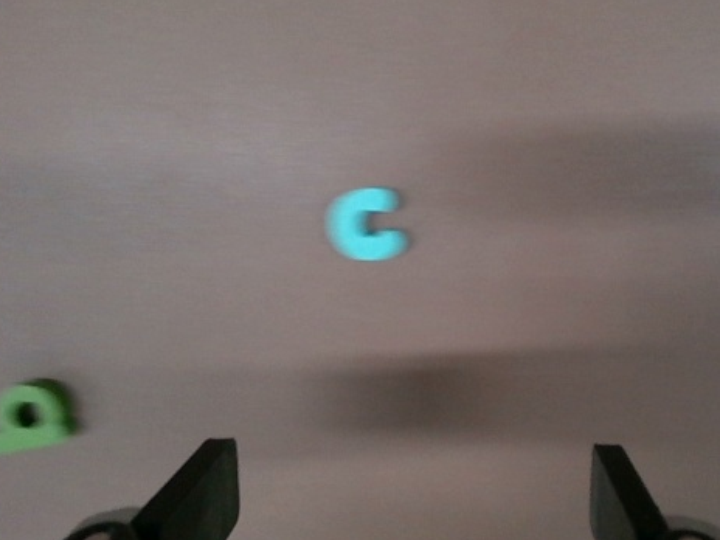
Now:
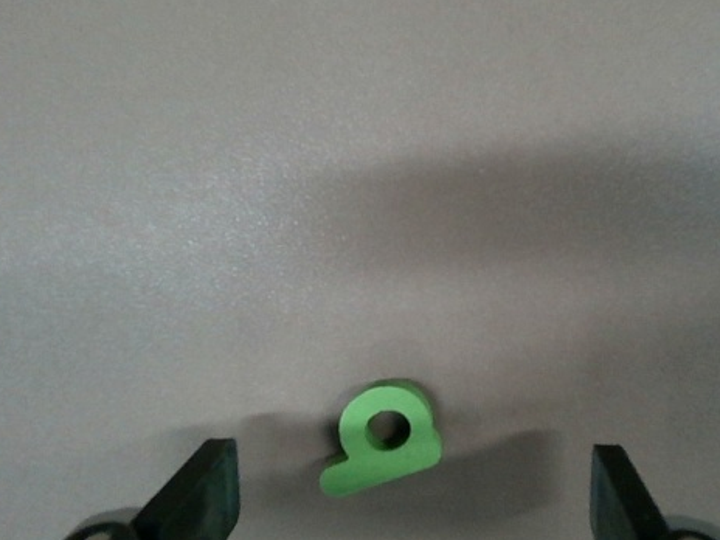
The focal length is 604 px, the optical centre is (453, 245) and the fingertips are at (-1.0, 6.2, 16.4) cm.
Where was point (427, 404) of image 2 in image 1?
[59, 400]
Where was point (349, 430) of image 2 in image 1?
out of view
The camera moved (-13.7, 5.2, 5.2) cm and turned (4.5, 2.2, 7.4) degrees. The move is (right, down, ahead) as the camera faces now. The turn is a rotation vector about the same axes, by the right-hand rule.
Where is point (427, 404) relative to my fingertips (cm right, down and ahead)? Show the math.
In image 1: (59, 400)
Lens distortion: small
With the camera's turn undone = (59, 400) rotated by (-4.5, -2.2, -7.4) degrees = (42, 511)
Shift in x = 42 - 427 = -385 px
Pixels from centre = 42 - 453 = -411 px
Depth = (focal length * move right - pixels from centre * move ahead) / shift = (604 * (-13.7) - (-411) * 5.2) / (-385) = (-8274.8 - (-2137.2)) / (-385) = -6137.6 / (-385) = 15.9 cm
Right of the camera = (x - centre x) * depth / focal length = (427 - 453) * 15.9 / 604 = -0.7 cm
Down from the camera = (y - centre y) * depth / focal length = (404 - 245) * 15.9 / 604 = 4.2 cm
Offset = (right, down, depth) - fingertips = (-0.7, 4.2, 15.9) - (-1.0, 6.2, 16.4) = (0.3, -2.0, -0.5) cm
Between the fingers? no
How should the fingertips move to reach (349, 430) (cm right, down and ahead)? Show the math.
In image 1: out of view, so can't triangulate
Depth ≈ 15.4 cm
Right of the camera = (x - centre x) * depth / focal length = (349 - 453) * 15.4 / 604 = -2.7 cm
Down from the camera = (y - centre y) * depth / focal length = (430 - 245) * 15.4 / 604 = 4.7 cm
Offset = (right, down, depth) - fingertips = (-2.7, 4.7, 15.4) - (-1.0, 6.2, 16.4) = (-1.7, -1.5, -1.0) cm
Between the fingers? maybe
